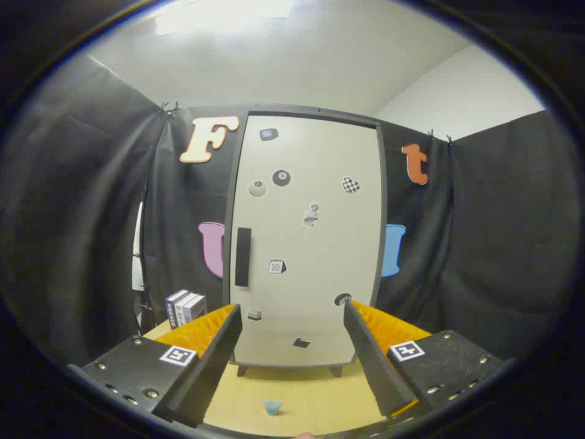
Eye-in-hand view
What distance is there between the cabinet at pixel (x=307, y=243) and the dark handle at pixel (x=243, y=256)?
~141 mm

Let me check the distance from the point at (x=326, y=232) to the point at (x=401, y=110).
~2106 mm

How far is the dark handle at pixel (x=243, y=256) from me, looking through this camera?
~411 mm

